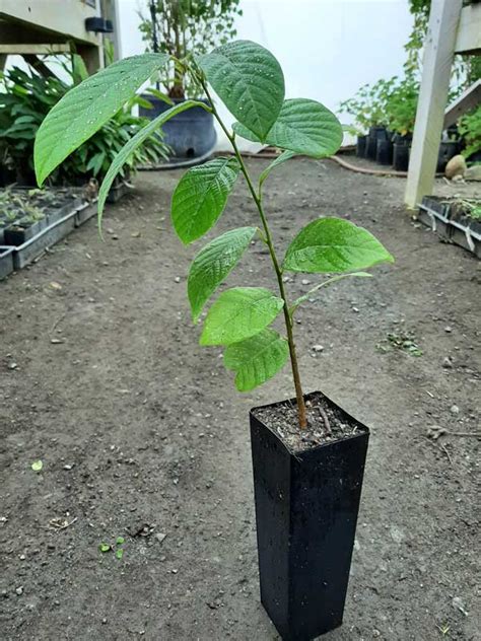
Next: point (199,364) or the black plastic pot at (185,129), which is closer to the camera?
point (199,364)
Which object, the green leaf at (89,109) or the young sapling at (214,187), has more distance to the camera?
young sapling
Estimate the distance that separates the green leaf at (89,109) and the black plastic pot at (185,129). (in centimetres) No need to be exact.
349
